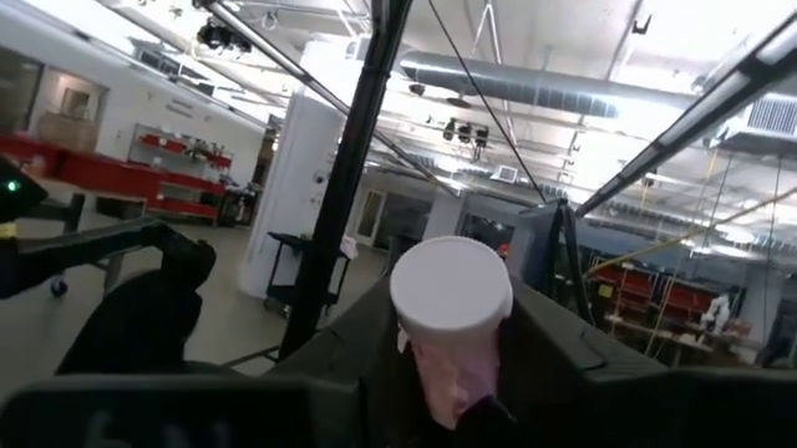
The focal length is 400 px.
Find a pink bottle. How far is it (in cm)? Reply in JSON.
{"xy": [450, 279], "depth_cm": 8.8}
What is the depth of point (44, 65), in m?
4.145
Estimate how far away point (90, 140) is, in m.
2.886
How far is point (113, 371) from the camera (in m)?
1.301
